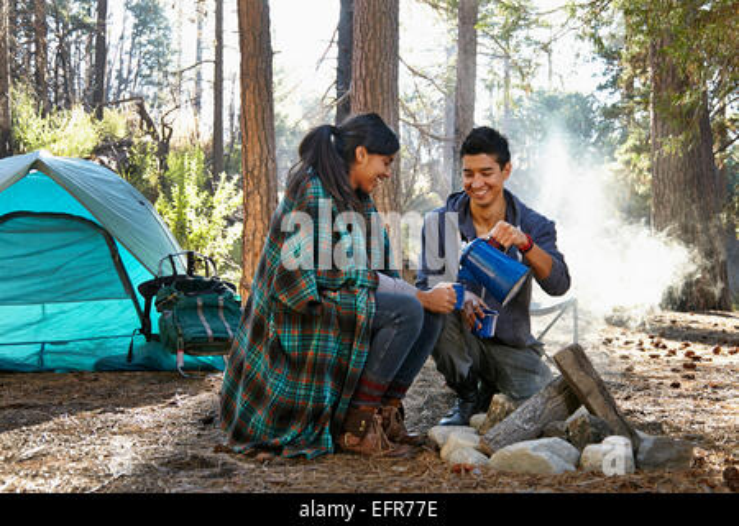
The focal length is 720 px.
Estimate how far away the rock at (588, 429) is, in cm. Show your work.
Endpoints: (573, 414), (599, 442)
Real span ≈ 12.9 cm
Span in the image = sqrt((599 - 573)^2 + (442 - 414)^2) = 38 px
Distance = focal length * real span / span in the image = 720 * 12.9 / 38 = 244.4 cm
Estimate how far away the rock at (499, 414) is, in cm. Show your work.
Endpoints: (480, 434), (517, 401)
Real span ≈ 18.4 cm
Span in the image = sqrt((517 - 480)^2 + (434 - 401)^2) = 50 px
Distance = focal length * real span / span in the image = 720 * 18.4 / 50 = 265.0 cm
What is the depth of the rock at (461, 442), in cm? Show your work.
Endpoints: (439, 452), (479, 436)
Real span ≈ 14.8 cm
Span in the image = sqrt((479 - 439)^2 + (452 - 436)^2) = 43 px
Distance = focal length * real span / span in the image = 720 * 14.8 / 43 = 247.8 cm
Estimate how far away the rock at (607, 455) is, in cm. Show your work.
Endpoints: (580, 456), (634, 456)
Real span ≈ 16.4 cm
Span in the image = 634 - 580 = 54 px
Distance = focal length * real span / span in the image = 720 * 16.4 / 54 = 218.7 cm
